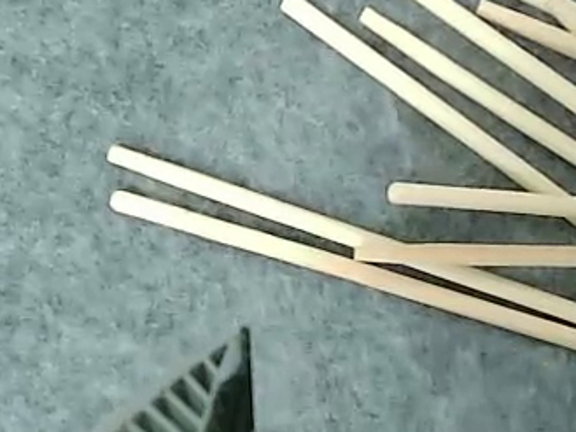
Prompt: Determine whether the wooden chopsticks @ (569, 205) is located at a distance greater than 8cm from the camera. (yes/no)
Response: Yes.

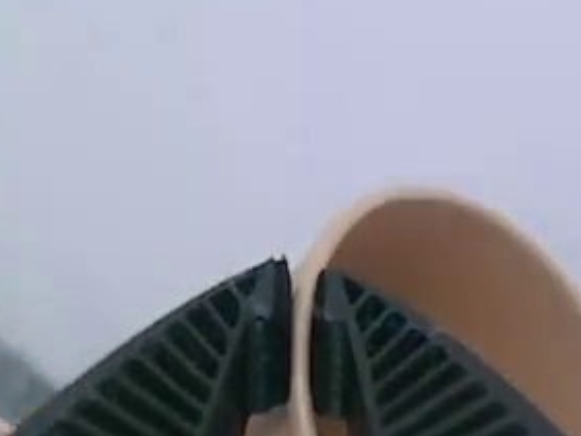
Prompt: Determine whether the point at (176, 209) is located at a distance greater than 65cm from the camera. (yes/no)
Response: No.

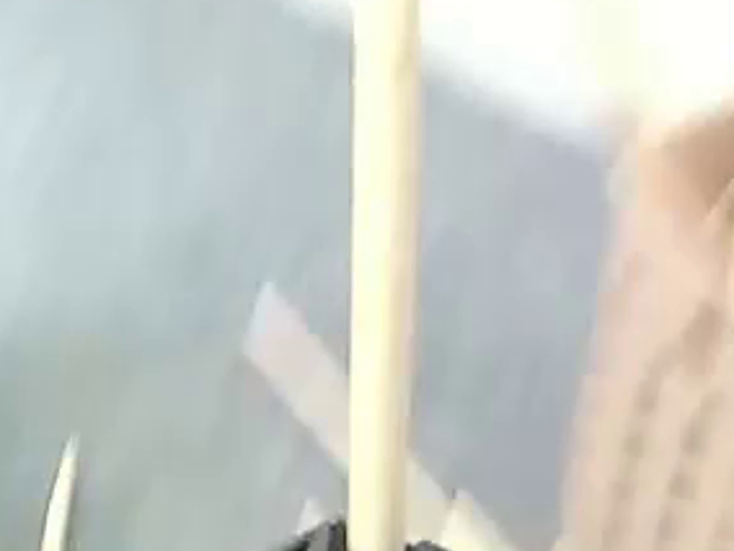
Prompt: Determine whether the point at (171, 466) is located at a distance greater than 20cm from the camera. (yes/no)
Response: Yes.

